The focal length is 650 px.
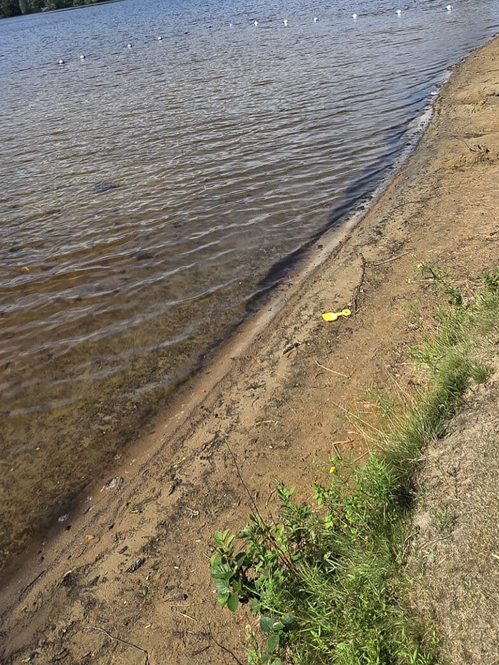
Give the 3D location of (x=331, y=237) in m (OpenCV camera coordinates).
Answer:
(1.36, -1.70, 11.02)

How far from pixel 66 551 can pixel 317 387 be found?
2.83 m

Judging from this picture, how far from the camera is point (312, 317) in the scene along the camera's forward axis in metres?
8.61

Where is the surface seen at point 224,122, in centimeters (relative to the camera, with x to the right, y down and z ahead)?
(-77, -633, 1858)

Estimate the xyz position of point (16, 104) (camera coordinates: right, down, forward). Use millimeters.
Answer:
(-10773, -10525, 28017)

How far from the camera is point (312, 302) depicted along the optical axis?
901 centimetres

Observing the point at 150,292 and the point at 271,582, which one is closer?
the point at 271,582

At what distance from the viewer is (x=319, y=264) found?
10.2 metres

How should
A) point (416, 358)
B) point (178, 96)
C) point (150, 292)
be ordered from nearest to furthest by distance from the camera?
point (416, 358), point (150, 292), point (178, 96)

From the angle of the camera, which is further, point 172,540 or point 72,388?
point 72,388

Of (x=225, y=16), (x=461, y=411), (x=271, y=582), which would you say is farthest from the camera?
(x=225, y=16)

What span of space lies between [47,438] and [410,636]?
4891mm

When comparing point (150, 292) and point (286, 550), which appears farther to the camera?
point (150, 292)

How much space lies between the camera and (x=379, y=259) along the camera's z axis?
9.49 meters

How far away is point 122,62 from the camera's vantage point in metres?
36.4

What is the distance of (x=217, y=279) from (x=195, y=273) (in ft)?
1.44

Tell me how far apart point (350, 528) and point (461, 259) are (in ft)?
16.3

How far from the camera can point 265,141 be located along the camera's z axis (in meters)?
16.2

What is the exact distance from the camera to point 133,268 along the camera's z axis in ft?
35.5

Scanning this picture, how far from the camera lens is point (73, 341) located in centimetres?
919

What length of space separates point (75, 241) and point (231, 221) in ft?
9.71

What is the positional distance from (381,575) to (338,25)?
123ft

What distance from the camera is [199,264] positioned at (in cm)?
1068
